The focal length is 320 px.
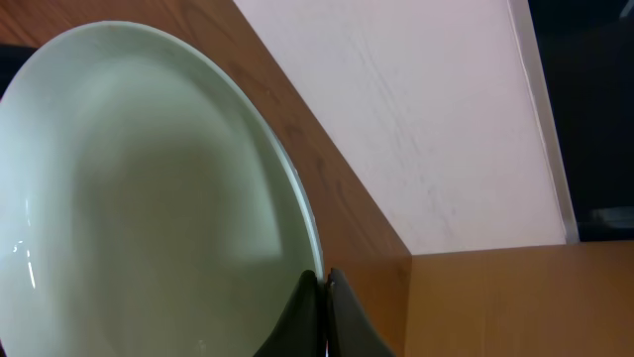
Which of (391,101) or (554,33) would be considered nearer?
(554,33)

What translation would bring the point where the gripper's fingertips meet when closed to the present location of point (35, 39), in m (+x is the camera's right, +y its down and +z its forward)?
(-0.253, -0.160, 0.195)

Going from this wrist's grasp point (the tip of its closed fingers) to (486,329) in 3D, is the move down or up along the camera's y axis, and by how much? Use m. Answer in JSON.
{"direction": "down", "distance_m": 0.292}

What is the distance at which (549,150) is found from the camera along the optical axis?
0.579 metres

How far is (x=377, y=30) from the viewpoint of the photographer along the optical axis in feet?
1.631

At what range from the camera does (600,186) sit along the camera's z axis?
1.987 ft

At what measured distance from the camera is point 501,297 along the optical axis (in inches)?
27.97

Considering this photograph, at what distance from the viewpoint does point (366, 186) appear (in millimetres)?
765

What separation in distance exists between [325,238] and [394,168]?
23.2 centimetres

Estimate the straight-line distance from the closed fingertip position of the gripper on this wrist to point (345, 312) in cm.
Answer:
2.9

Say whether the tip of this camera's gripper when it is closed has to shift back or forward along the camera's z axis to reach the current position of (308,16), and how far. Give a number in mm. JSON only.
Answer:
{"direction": "forward", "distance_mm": 411}

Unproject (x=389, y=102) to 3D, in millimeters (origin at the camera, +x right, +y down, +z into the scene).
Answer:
(138, -136, 587)

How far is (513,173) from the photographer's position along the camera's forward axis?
2.072 feet

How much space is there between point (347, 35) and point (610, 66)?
0.388 m

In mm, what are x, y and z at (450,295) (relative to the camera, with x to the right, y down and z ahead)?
(330, 286, 776)

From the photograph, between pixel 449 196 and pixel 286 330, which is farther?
pixel 449 196

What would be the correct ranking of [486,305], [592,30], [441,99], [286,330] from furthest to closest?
[486,305] → [441,99] → [592,30] → [286,330]

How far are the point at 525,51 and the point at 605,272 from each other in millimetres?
495

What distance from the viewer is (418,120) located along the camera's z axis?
23.59 inches

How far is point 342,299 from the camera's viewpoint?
7.3 cm

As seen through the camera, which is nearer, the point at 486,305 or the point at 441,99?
the point at 441,99

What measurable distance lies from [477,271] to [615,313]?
0.247 metres

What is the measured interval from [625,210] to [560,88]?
0.332m

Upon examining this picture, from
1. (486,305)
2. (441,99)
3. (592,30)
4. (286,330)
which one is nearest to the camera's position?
(286,330)

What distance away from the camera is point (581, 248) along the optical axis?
69.1 cm

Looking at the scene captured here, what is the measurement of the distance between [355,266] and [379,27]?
1.445ft

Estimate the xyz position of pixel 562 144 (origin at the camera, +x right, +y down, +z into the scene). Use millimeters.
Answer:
(441, -58, 566)
